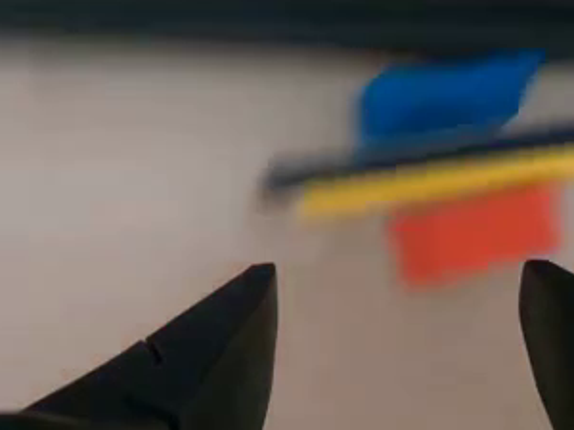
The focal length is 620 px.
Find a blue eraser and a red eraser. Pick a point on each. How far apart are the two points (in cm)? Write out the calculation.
Blue eraser: at (446, 92), depth ≈ 17.0 cm
Red eraser: at (477, 237), depth ≈ 18.3 cm
Difference across the image ≈ 4.3 cm
Depth difference = 18.3 - 17.0 = 1.3 cm
Straight-line distance = sqrt(difference across the image^2 + depth difference^2) = sqrt(4.3^2 + 1.3^2) = 4.5 cm
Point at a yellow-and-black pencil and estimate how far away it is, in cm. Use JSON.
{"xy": [563, 161], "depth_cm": 17.9}
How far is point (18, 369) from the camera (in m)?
0.187
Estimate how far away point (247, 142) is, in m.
0.186
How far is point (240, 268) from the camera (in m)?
0.186
